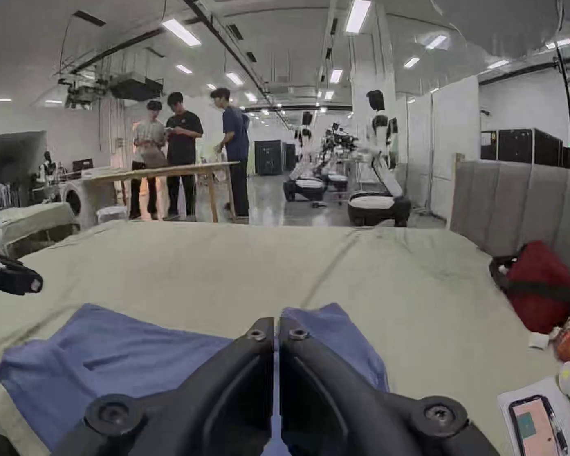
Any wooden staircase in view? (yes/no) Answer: No.
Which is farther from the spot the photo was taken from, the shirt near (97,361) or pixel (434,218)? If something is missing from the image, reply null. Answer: pixel (434,218)
